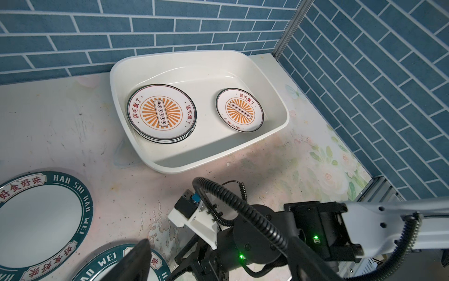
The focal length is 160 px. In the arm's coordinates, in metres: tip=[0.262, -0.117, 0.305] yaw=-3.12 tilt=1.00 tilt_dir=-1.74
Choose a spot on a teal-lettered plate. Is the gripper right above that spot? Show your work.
Teal-lettered plate: pixel (99, 266)
Going straight down, the gripper lands at: (177, 247)
Offset right in the image ≈ -0.137 m
Offset up in the image ≈ -0.028 m
Image right, in the arm's axes = (cos(yaw), sin(yaw)) = (cos(-3.12), sin(-3.12)) = (-1.000, -0.022)
Image up, in the arm's axes = (-sin(yaw), cos(yaw)) = (0.022, -1.000)
Move = offset right * image right + offset up * image up = -0.137 * (-1.000, -0.022) + (-0.028) * (0.022, -1.000) = (0.136, 0.031) m
New position = tip + move = (0.262, -0.117) + (0.136, 0.031) = (0.398, -0.086) m
Length of the move = sqrt(0.136^2 + 0.031^2) = 0.139 m
Lined up (within 0.02 m)? 0.139 >= 0.02, so no
